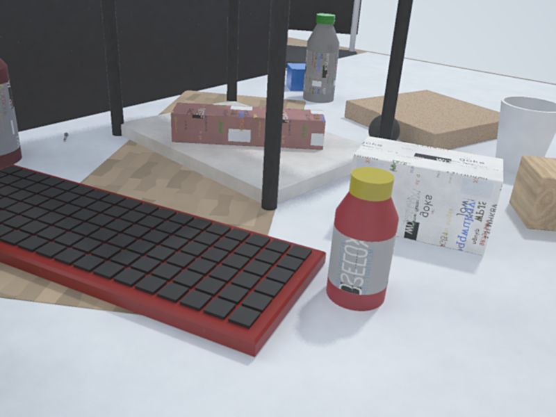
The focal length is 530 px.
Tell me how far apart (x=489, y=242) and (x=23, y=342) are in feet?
1.313

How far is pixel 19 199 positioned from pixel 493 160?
0.438m

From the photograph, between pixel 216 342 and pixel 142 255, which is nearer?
pixel 216 342

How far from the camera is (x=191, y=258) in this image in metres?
0.414

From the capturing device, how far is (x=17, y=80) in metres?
0.989

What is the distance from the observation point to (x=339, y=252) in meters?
0.382

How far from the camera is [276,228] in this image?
0.502 meters

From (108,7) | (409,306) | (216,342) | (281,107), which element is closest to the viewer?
(216,342)

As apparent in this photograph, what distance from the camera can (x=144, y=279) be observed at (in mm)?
386

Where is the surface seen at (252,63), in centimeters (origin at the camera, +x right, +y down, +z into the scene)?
(-7.2, -41.3, 151.6)

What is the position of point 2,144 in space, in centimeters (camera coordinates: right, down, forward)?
(-30.1, -7.0, 58.2)

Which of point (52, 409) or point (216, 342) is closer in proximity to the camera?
point (52, 409)

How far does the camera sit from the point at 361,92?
3.280ft

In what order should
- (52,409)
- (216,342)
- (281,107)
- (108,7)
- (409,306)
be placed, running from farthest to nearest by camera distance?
(108,7) → (281,107) → (409,306) → (216,342) → (52,409)

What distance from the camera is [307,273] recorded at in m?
0.411

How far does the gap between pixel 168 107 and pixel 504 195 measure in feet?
1.667

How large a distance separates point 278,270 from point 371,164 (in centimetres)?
14.2

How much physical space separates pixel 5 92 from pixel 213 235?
0.305 metres

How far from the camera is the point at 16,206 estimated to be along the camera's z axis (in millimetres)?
476

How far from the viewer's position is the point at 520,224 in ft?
1.769

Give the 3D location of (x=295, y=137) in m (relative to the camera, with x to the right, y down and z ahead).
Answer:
(0.021, -0.087, 0.647)

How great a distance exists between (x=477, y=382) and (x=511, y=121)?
40.4 cm
